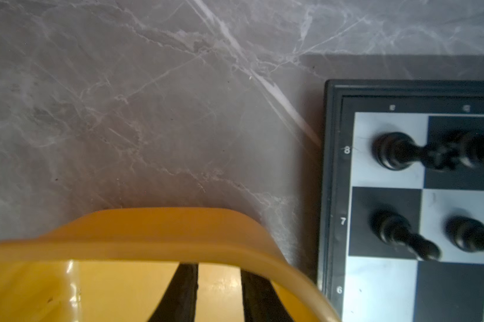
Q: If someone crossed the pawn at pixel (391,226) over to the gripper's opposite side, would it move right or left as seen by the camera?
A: Left
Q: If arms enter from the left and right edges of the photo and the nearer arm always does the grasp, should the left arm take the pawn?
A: No
